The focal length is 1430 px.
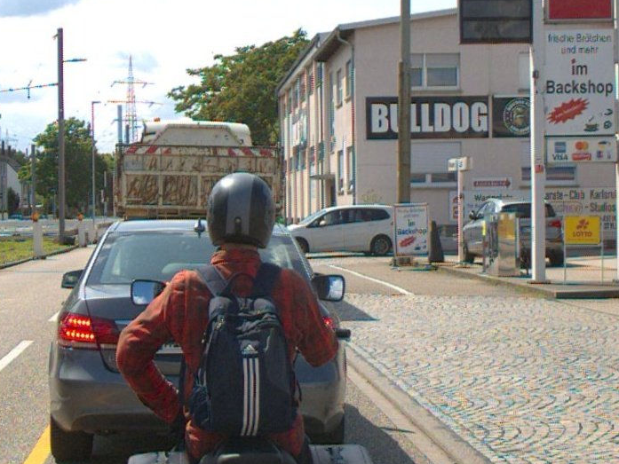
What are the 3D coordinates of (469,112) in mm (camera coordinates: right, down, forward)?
(5520, -3983, 50175)

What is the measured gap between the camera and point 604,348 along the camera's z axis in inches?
599

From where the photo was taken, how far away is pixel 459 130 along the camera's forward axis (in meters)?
50.2

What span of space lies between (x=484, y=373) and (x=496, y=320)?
523 cm

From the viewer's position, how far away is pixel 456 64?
5022cm

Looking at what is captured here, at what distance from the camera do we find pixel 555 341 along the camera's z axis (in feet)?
52.7

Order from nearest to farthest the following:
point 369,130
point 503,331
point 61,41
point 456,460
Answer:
1. point 456,460
2. point 503,331
3. point 369,130
4. point 61,41

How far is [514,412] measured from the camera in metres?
11.0

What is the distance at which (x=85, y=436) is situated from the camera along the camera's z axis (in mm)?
8553

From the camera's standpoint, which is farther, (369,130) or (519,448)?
(369,130)

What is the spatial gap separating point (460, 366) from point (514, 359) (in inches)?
27.3

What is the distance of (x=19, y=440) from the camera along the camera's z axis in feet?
32.0

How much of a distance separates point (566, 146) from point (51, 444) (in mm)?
17804

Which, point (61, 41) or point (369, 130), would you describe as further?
point (61, 41)

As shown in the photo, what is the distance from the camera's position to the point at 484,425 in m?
10.4

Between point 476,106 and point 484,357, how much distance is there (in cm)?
3605

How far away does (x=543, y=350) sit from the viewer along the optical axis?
49.5 feet

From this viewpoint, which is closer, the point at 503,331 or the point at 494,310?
the point at 503,331

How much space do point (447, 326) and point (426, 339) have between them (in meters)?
1.64

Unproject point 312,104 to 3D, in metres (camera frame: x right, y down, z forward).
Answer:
(0.12, -5.68, 66.89)

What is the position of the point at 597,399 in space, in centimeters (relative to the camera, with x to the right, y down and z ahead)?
(223, 124, 1130)

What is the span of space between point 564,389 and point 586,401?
2.62ft

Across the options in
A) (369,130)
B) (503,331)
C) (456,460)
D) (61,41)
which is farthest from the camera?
(61,41)
